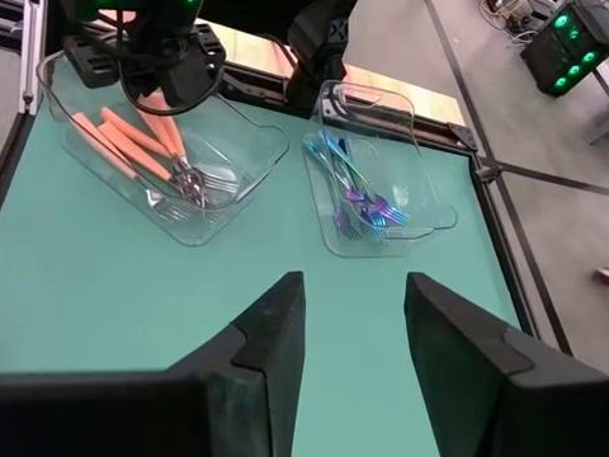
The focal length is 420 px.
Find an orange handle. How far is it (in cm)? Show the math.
Location: (126, 146)
Opposite edges: (100, 124), (166, 180)
Span in pixels = sqrt((166 - 100)^2 + (180 - 124)^2) = 87 px
Physical span: about 11.5 cm
Distance = focal length * physical span / span in pixels = 420 * 11.5 / 87 = 55.5 cm
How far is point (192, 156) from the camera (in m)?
0.580
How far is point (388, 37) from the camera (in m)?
2.667
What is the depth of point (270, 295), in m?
0.091
